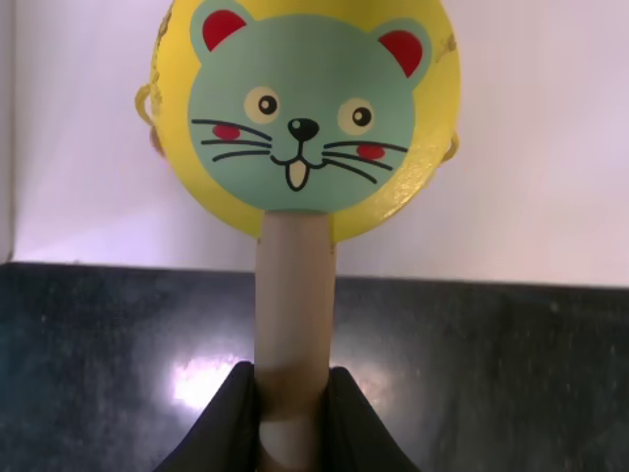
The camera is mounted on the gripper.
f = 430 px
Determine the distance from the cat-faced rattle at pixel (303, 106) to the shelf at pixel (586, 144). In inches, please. About 4.4 in
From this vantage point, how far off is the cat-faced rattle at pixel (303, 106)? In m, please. About 0.075 m
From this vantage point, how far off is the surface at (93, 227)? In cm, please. About 13.0 cm
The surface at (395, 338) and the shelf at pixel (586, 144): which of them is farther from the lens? The surface at (395, 338)
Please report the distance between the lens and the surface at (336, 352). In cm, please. About 23.1 cm
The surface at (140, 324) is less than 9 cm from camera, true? No
